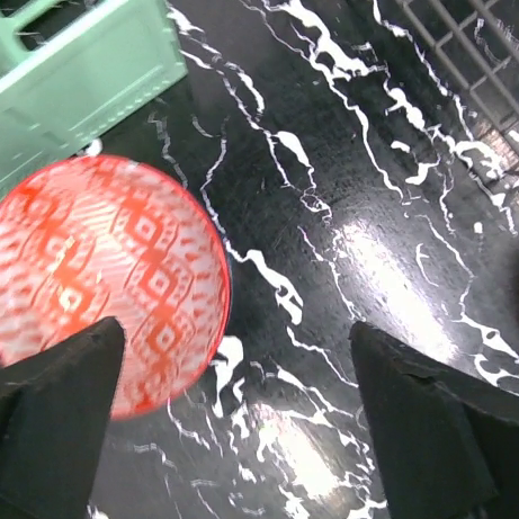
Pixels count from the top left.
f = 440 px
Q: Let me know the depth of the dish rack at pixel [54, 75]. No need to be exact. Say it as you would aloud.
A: Nineteen centimetres
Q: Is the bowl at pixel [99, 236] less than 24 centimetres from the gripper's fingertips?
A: Yes
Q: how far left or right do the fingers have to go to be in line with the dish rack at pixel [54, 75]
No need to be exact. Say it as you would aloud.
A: Eight centimetres to the left
